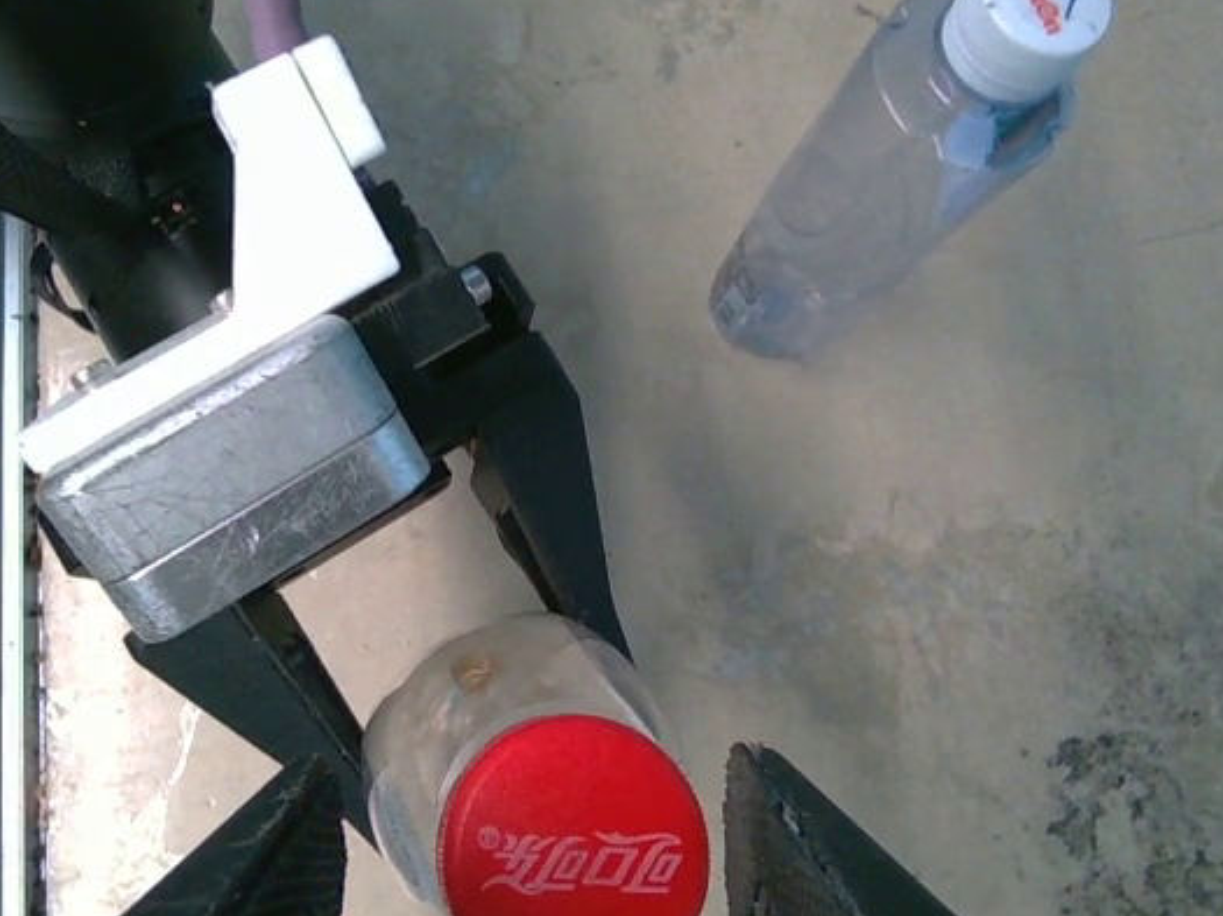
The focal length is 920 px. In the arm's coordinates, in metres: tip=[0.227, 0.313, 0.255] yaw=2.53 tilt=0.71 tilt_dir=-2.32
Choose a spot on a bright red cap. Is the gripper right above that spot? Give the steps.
Bright red cap: at (569, 858)
Spot straight below the gripper: (533, 794)
Error right in the picture ≈ 0.005 m
Error up in the picture ≈ -0.007 m
Picture right, in the arm's axes = (cos(yaw), sin(yaw)) = (cos(2.53), sin(2.53)) = (-0.819, 0.574)
Picture up, in the arm's axes = (-sin(yaw), cos(yaw)) = (-0.574, -0.819)
Move = error right × picture right + error up × picture up = 0.005 × (-0.819, 0.574) + (-0.007) × (-0.574, -0.819) = (0.000, 0.009) m
New position = tip + move = (0.227, 0.313) + (0.000, 0.009) = (0.227, 0.322) m
Length of the move = √(0.000² + 0.009²) = 0.009 m
Lined up (within 0.02 m)? 0.009 < 0.02, so yes
